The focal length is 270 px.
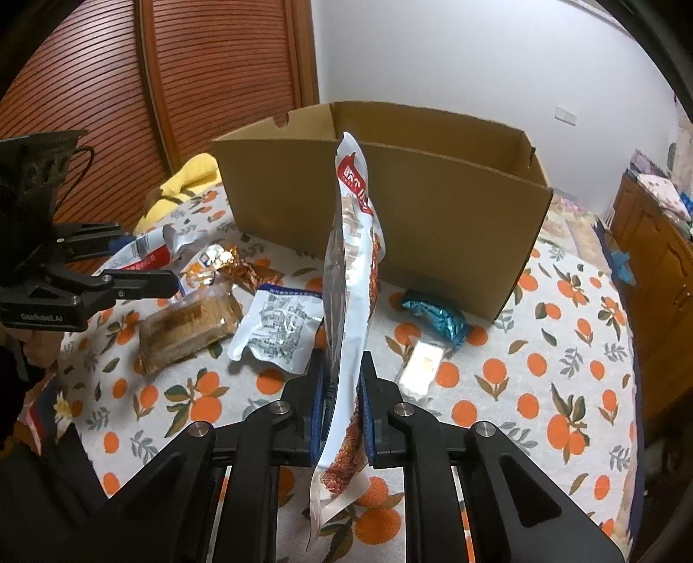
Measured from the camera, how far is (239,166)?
0.233 metres

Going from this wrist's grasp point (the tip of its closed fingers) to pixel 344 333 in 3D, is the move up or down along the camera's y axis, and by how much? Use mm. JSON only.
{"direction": "up", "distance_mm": 22}

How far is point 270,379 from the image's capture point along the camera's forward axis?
0.178 metres

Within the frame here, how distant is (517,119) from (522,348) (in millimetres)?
1952

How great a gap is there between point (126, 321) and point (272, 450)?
0.267m

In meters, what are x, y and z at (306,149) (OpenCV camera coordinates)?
(-0.025, -0.103, 0.181)

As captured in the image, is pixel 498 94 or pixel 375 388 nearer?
pixel 375 388

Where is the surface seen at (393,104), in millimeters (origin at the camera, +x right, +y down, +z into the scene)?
(80, -267, 319)

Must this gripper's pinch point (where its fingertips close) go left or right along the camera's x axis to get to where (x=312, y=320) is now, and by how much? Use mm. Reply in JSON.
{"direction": "left", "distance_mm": 22}

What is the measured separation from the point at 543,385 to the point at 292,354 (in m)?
0.193

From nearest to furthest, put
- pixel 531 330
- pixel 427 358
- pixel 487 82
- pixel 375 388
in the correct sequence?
pixel 375 388 < pixel 427 358 < pixel 531 330 < pixel 487 82

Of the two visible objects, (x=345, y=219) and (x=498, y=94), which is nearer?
(x=345, y=219)

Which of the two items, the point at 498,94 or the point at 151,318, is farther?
the point at 498,94

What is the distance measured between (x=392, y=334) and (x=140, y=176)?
2.941 feet

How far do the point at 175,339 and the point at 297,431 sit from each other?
16.3 cm

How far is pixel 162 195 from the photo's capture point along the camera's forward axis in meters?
0.545

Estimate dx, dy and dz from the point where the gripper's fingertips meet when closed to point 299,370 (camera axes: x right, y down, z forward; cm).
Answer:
(-2.8, 2.1, 4.7)

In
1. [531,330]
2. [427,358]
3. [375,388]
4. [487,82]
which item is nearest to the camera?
[375,388]

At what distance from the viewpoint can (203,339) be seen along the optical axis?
188 mm

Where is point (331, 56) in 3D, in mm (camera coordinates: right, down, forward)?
(-66, -1862, 1564)

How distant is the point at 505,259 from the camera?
0.155 m

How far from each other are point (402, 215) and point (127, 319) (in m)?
0.290

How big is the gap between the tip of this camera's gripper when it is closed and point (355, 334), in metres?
0.051

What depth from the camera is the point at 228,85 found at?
715 mm

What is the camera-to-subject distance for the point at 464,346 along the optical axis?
0.185m

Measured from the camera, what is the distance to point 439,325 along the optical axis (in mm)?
187

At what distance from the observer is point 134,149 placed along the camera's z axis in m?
0.566
